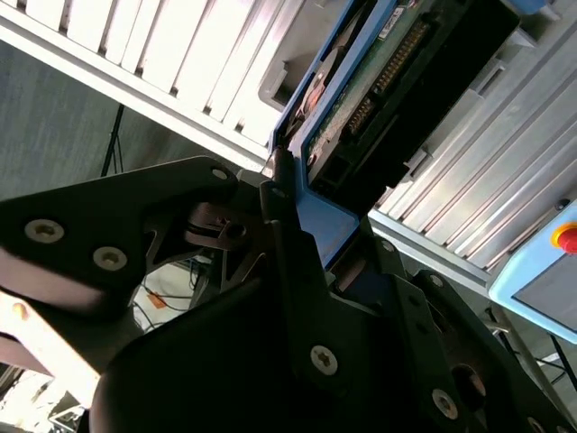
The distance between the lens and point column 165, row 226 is 0.099m.
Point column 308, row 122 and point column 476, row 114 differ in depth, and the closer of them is point column 308, row 122.
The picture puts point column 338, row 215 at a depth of 0.134m.
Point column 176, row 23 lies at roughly 0.354m from the camera.
